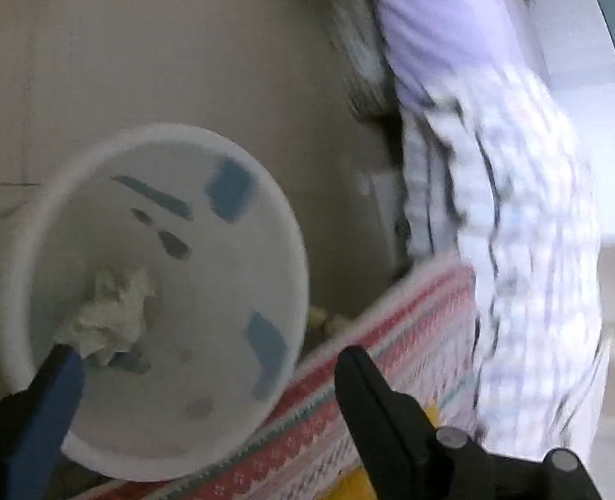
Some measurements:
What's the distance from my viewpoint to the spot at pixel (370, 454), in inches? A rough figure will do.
About 4 in.
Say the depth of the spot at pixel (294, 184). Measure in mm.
Maybe 752 mm.
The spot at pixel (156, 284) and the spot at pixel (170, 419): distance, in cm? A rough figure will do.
Around 12 cm, point to point.
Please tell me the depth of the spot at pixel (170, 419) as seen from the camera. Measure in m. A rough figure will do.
0.25 m, roughly.
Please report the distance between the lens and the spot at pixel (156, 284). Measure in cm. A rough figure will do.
Approximately 33 cm.
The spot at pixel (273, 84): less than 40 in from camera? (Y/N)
Y
